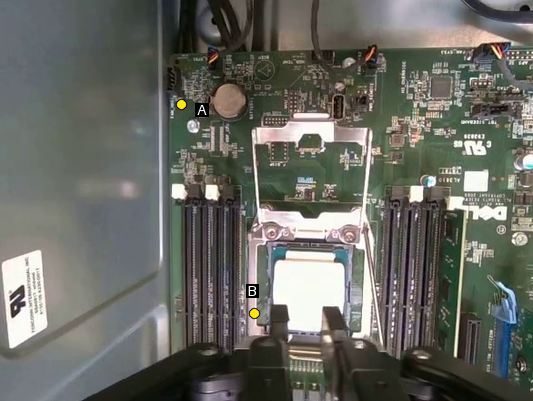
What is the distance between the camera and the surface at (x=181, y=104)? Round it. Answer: approx. 9 in
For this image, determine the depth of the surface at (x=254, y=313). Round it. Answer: approx. 9 in
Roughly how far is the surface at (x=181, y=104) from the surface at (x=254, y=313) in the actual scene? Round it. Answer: approx. 5 in
